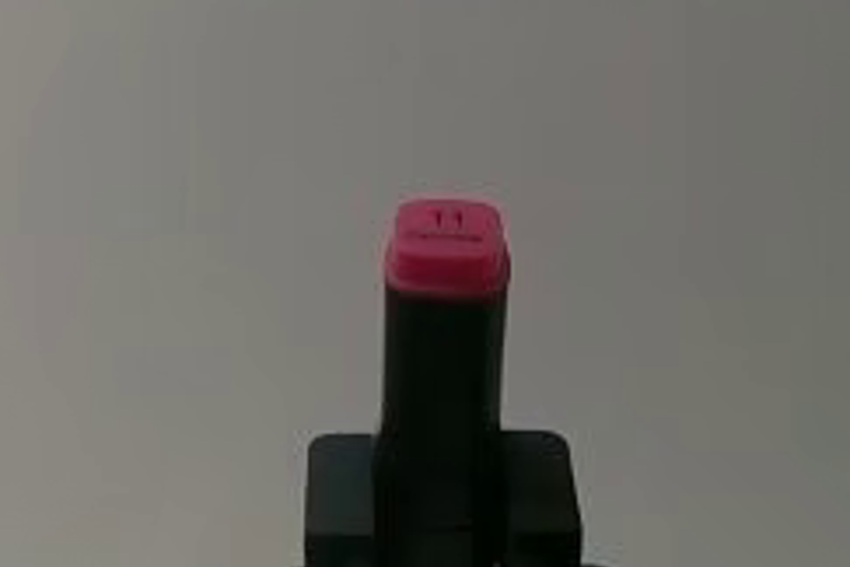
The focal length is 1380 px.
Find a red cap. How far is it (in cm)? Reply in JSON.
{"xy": [449, 246], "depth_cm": 15.2}
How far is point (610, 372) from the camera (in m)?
0.416
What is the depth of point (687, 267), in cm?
38.7
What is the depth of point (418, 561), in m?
0.163
